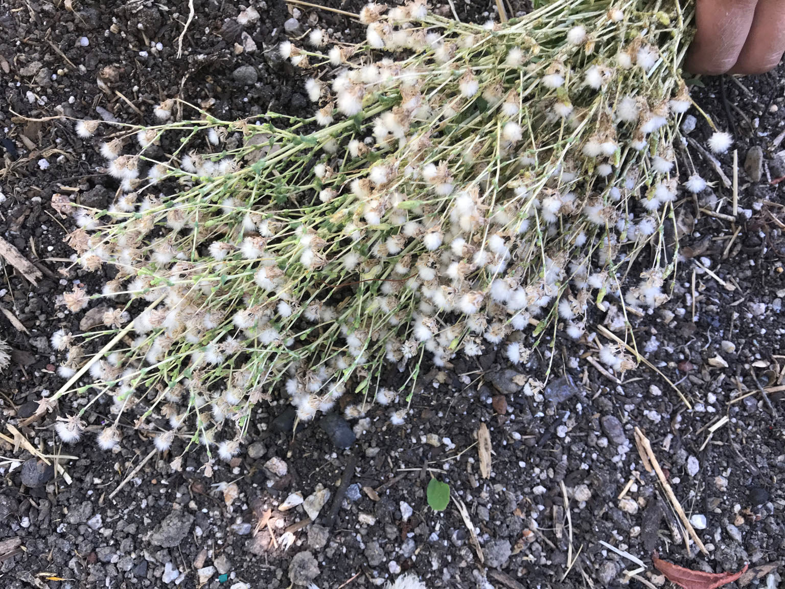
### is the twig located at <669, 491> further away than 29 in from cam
No.

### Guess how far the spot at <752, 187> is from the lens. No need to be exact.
12 in.

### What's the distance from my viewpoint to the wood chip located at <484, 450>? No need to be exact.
12 in.

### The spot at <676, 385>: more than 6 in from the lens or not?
Yes.

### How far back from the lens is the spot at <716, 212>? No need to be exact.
12 in.

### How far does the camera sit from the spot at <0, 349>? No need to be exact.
12 in.

